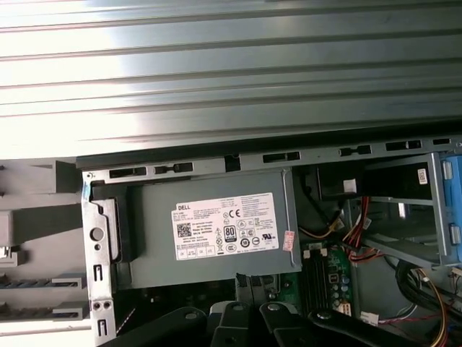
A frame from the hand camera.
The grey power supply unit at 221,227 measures 7.6 cm across.
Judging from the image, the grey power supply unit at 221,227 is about 12.0 cm long.
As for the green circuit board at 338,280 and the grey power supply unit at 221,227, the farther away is the green circuit board.
